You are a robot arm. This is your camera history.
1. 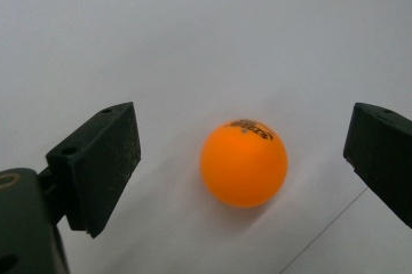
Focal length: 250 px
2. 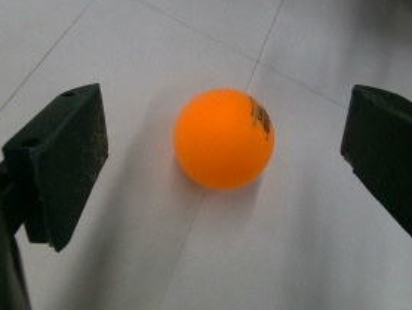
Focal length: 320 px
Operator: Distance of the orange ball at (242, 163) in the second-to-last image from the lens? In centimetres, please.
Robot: 9.7 cm
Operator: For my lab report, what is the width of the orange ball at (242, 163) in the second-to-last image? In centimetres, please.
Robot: 3.8 cm
